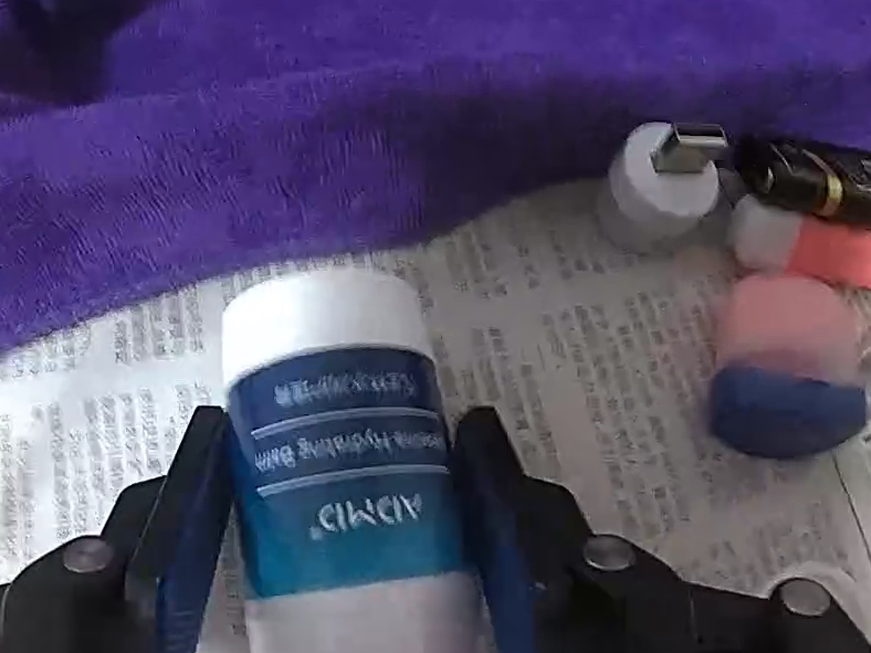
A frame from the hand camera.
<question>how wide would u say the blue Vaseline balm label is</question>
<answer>about 3.1 cm</answer>
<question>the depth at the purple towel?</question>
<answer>about 17.0 cm</answer>
